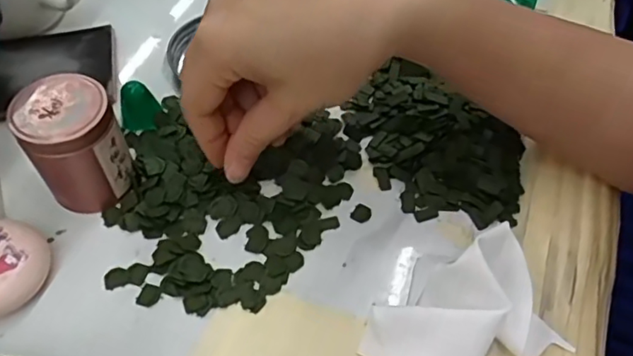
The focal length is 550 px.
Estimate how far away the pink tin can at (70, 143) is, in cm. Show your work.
Edges: (37, 79), (113, 204)
Real size ≈ 7.7 cm
Size in the image = √((113 - 37)² + (204 - 79)²) = 146 px
Depth = focal length · real size / size in the image = 550 · 7.7 / 146 = 29.0 cm
